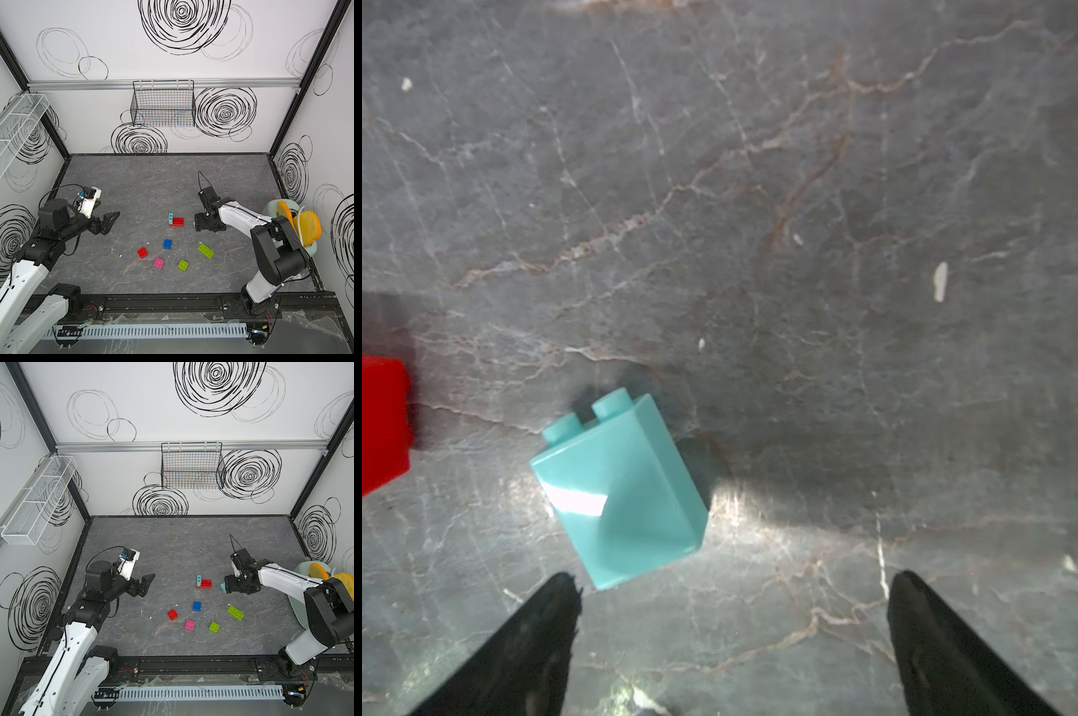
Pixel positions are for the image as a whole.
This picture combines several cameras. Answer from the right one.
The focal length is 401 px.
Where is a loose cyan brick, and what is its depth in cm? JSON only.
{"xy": [620, 490], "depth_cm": 10.1}
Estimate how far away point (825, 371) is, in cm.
10.7
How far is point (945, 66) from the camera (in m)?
0.09
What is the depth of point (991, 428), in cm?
10.6
